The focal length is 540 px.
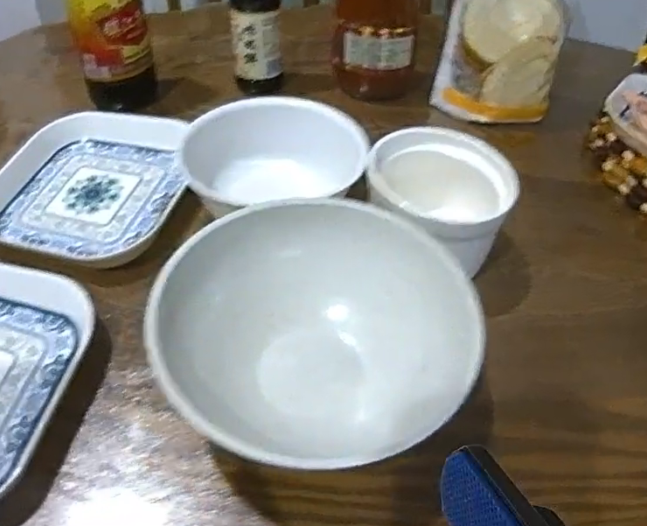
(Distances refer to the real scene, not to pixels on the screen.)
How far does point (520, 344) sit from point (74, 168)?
13.00 inches

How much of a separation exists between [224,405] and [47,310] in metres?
0.131

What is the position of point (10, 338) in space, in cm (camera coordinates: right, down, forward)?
(-17.4, 4.2, 26.3)

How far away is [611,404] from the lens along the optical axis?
265mm

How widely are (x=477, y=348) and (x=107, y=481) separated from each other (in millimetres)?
174

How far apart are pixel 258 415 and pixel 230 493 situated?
38 mm

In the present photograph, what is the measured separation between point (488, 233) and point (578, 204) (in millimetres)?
159

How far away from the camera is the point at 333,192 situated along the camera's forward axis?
292 mm

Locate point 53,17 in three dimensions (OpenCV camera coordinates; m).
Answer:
(-0.719, -0.708, 1.260)

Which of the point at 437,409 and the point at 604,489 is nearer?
the point at 437,409

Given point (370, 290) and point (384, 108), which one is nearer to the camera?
point (370, 290)

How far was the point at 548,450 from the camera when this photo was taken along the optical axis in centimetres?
24.5

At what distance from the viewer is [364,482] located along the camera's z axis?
0.754 ft

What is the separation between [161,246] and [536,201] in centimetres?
26.9

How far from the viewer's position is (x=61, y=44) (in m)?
0.555

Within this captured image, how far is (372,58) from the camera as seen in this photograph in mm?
423

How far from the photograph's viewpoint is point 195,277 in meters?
0.245

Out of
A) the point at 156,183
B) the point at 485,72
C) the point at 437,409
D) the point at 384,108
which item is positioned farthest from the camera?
the point at 384,108

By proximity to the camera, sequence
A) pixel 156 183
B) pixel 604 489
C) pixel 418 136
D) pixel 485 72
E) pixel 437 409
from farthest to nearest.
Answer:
pixel 485 72 → pixel 156 183 → pixel 418 136 → pixel 604 489 → pixel 437 409

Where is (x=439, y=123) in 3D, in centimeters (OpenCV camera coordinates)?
(10.1, -11.7, 44.2)

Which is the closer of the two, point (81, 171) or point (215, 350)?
point (215, 350)

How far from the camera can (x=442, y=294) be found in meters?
0.247

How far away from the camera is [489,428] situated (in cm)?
25.3
